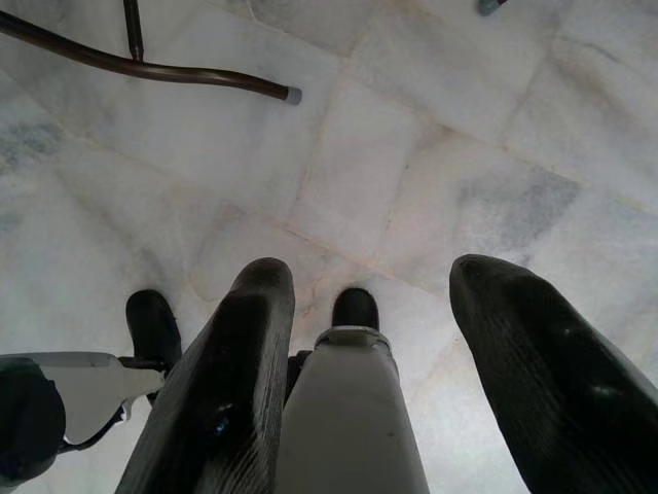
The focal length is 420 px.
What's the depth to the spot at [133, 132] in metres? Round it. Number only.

0.69

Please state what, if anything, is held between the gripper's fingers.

Nothing; the gripper is empty.

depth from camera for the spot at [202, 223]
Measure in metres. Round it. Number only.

0.67

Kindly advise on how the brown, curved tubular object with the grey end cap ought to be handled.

Grip it firmly along the brown tube rather than by the grey end cap, and move it slowly.

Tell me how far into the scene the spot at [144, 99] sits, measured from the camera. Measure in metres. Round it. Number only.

0.69

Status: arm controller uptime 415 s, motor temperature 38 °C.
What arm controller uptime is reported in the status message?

415 s

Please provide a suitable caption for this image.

A downward view past dark gripper fingers shows a pale, marble-like tiled surface with a brown tubular frame nearby.

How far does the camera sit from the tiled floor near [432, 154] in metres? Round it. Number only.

0.65

